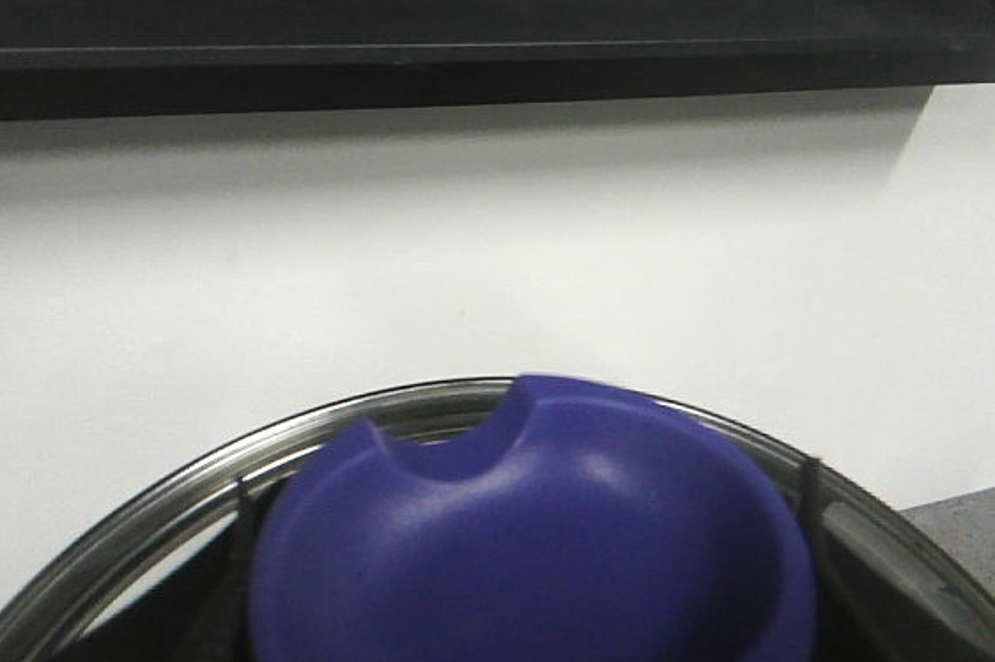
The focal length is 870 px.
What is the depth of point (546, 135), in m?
0.411
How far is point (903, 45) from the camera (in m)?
0.383
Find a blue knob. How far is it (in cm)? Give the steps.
Location: (576, 577)
Endpoints: (254, 565), (809, 565)
Apparent size = 809 − 254 = 555 px
True size ≈ 5.3 cm
Depth = focal length × true size ÷ apparent size = 870 × 5.3 ÷ 555 = 8.3 cm
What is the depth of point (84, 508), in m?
0.392
